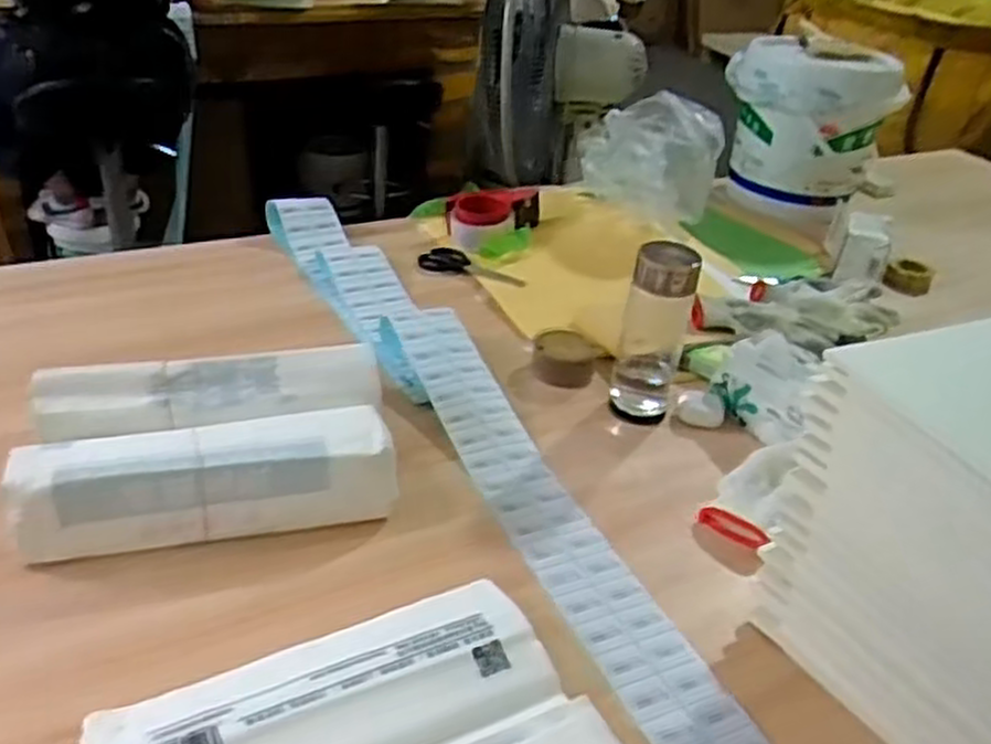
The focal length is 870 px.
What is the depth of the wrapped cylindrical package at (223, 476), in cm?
73.0
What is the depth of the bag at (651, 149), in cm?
129.8
